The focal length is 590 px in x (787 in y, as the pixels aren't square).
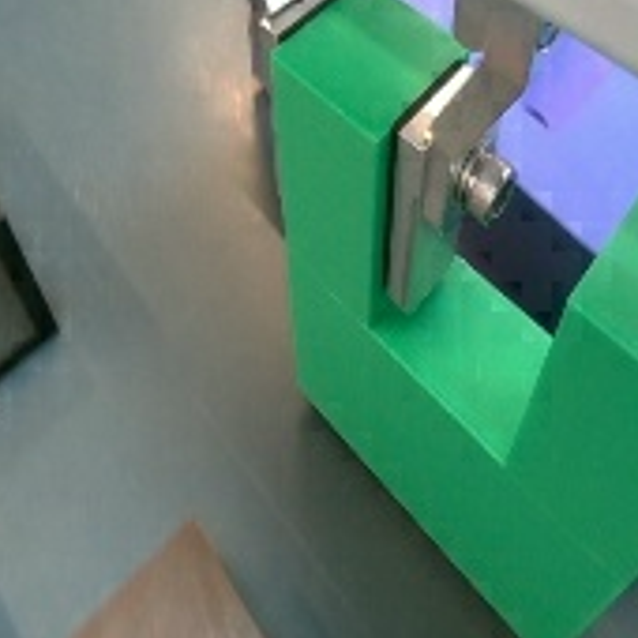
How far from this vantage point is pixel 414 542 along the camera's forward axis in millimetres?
185

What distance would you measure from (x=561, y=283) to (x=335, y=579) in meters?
0.099

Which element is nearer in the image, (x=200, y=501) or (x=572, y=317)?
(x=572, y=317)

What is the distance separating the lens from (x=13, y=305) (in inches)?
8.47

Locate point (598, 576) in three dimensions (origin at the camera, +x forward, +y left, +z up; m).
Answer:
(0.124, -0.061, -0.042)

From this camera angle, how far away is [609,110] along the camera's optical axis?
0.634ft

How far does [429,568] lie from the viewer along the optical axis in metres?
0.182

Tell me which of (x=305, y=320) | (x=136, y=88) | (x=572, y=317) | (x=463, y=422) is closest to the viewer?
(x=572, y=317)

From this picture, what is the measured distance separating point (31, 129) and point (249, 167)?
0.323 ft

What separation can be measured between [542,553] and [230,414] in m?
0.109

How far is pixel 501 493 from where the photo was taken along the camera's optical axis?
13.8 centimetres

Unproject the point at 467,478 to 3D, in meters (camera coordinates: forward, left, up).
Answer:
(0.147, -0.038, -0.031)

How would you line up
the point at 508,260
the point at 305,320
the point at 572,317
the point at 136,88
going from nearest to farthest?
the point at 572,317
the point at 305,320
the point at 508,260
the point at 136,88

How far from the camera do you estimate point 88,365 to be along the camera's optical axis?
212 millimetres

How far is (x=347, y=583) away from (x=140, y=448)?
0.077m

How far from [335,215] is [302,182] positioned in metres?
0.011

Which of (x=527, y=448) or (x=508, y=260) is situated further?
(x=508, y=260)

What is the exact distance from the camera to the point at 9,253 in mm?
186

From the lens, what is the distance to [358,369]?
16.4 cm

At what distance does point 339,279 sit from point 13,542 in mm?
124

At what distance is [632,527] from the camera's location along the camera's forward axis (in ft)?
0.354

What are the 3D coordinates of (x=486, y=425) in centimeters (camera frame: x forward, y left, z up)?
(13.7, -3.9, -1.9)

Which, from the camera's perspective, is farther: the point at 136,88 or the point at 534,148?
the point at 136,88
